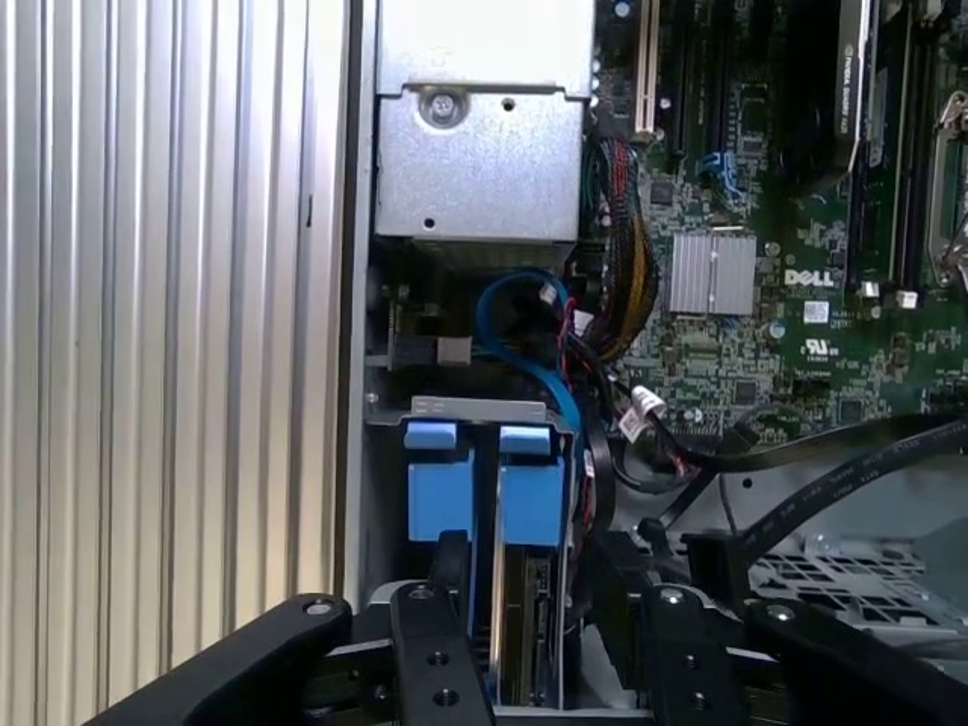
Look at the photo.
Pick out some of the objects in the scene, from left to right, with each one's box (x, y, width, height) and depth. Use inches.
blue cable: [475, 269, 107, 191], 10.1 in
green motherboard: [619, 64, 349, 372], 12.6 in
blue cable: [699, 151, 47, 53], 12.1 in

